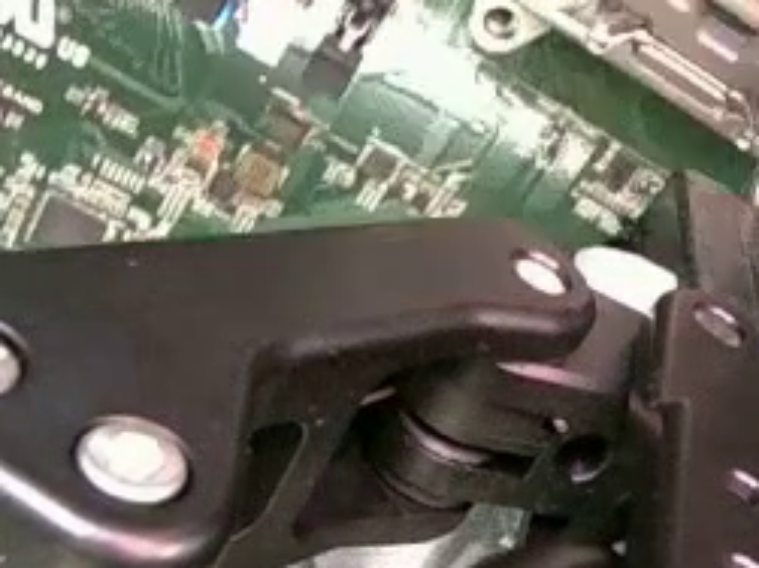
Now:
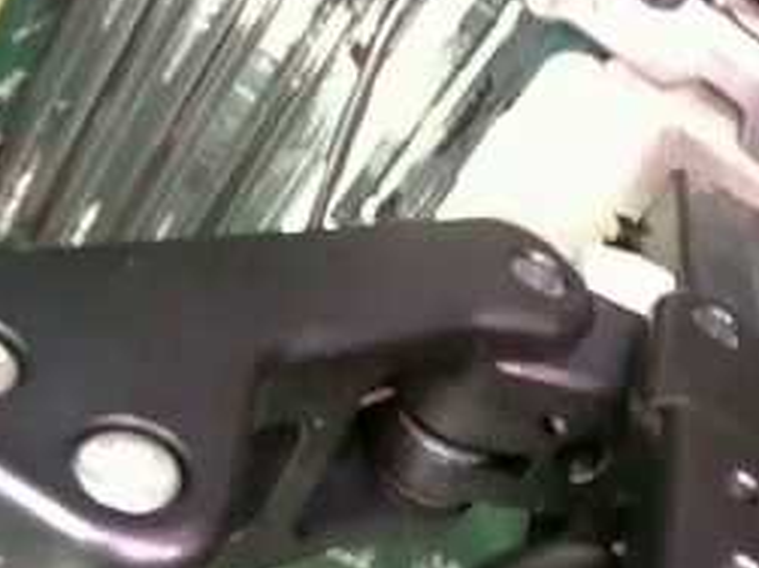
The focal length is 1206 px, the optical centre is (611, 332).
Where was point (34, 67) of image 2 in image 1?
out of view
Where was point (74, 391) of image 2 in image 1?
on the gripper
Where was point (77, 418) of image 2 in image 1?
on the gripper
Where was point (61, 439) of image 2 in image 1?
on the gripper
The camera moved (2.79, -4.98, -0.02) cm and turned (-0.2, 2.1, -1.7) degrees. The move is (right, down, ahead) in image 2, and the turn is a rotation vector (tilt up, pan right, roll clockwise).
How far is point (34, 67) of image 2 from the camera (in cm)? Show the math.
Match in image 1: out of view, so can't triangulate
Estimated depth ≈ 16.0 cm
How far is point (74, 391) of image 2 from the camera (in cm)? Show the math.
Match in image 1: it moves with the camera, so can't triangulate
Estimated depth ≈ 7.2 cm
